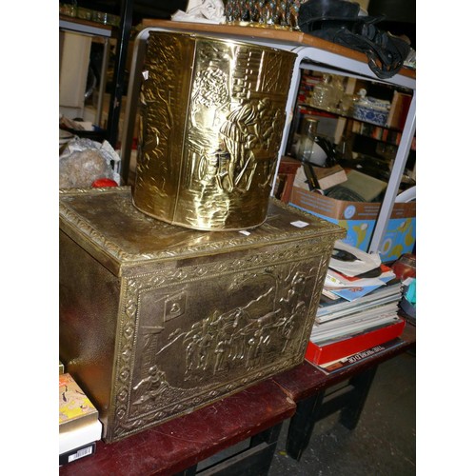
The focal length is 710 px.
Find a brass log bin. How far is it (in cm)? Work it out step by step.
Pixel: (182, 304)
Opposite edges: (59, 324), (322, 284)
Size in pixels = sqrt((322 - 59)^2 + (324 - 284)^2) = 266 px
Physical size: about 47.8 cm
Distance from the camera = focal length * physical size / size in pixels = 710 * 47.8 / 266 = 127.6 cm
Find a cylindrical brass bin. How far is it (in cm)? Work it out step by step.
Pixel: (210, 130)
Opposite edges: (199, 228), (218, 39)
Size in pixels = sqrt((218 - 199)^2 + (228 - 39)^2) = 190 px
Physical size: about 33.5 cm
Distance from the camera = focal length * physical size / size in pixels = 710 * 33.5 / 190 = 125.2 cm
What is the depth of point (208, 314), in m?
1.278
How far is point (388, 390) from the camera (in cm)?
231.8
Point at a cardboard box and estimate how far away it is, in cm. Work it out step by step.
Pixel: (363, 221)
Opposite edges: (290, 197), (415, 239)
Size in pixels = sqrt((415 - 290)^2 + (239 - 197)^2) = 132 px
Physical size: about 38.5 cm
Distance from the camera = focal length * physical size / size in pixels = 710 * 38.5 / 132 = 207.1 cm
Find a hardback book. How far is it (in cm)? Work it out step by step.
Pixel: (352, 344)
Opposite edges: (306, 358), (404, 327)
Size in pixels = sqrt((404 - 306)^2 + (358 - 327)^2) = 103 px
Physical size: about 23.4 cm
Distance from the camera = focal length * physical size / size in pixels = 710 * 23.4 / 103 = 161.3 cm
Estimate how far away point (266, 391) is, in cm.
143.7
